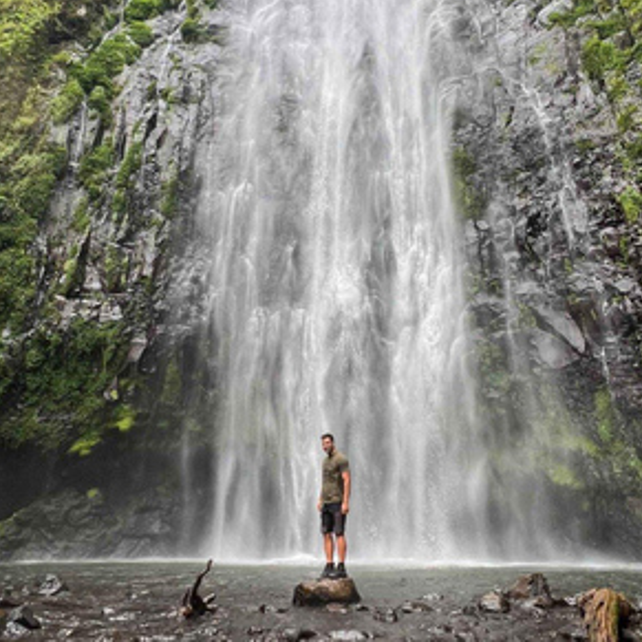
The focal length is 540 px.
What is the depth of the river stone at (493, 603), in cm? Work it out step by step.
Endpoints: (477, 604), (508, 604)
Physical size: about 32.2 cm
Size in pixels = 508 - 477 = 31 px
Depth = focal length * physical size / size in pixels = 540 * 32.2 / 31 = 560.9 cm
